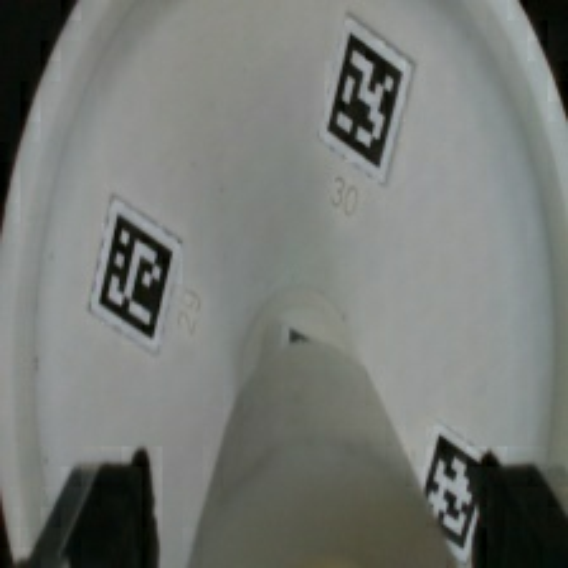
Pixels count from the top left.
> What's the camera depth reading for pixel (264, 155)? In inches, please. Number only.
5.5
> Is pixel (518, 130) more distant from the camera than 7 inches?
Nope
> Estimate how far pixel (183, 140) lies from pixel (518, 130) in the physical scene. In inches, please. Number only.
4.6
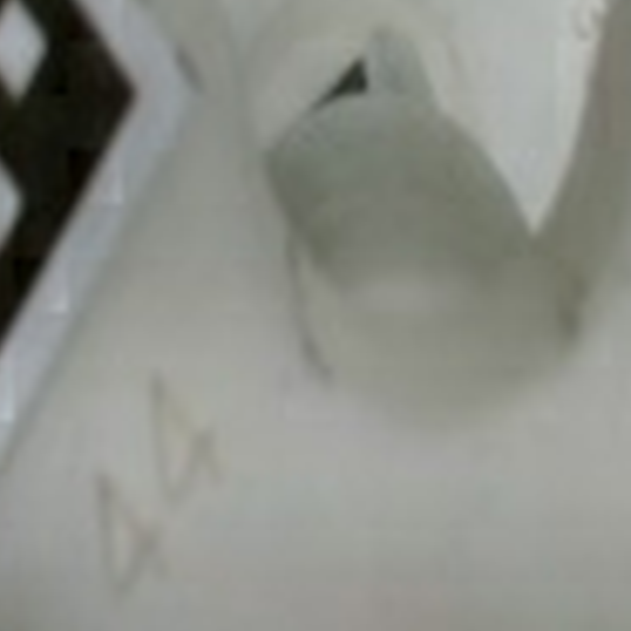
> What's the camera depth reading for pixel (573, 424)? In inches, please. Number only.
2.3
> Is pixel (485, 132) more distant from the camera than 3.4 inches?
Yep
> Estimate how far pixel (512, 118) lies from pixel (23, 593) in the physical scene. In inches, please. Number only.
4.9
